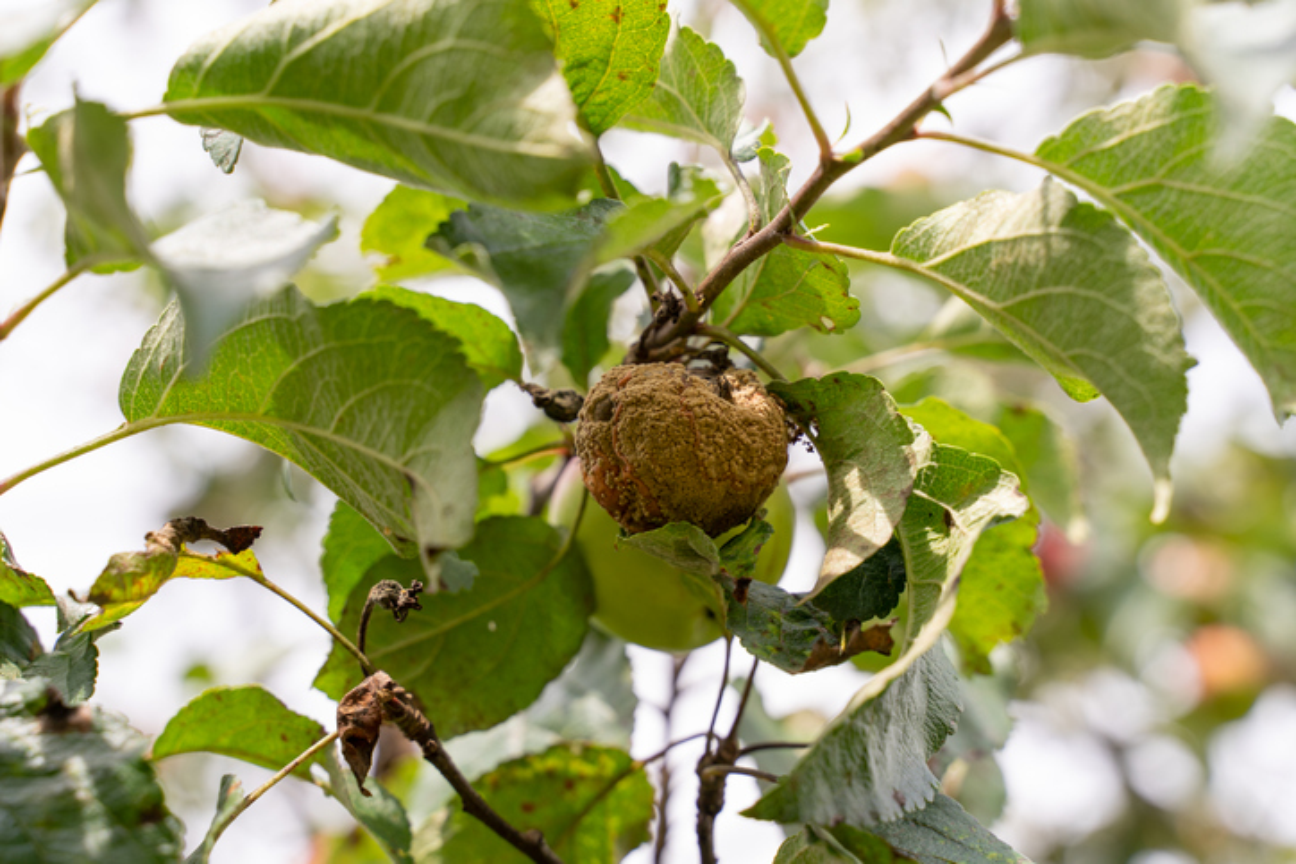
The estimated width of the brown fungal growth on apple at (x=681, y=446) is 44 millimeters.
The overall length of the apple at (x=652, y=580) works out to 60 millimeters.
Looking through the camera, the green leaf at (x=912, y=673) is about 260 millimeters away.
Between the apple at (x=652, y=580) and the curled dry leaf at (x=362, y=725), the one closer to the camera is the curled dry leaf.
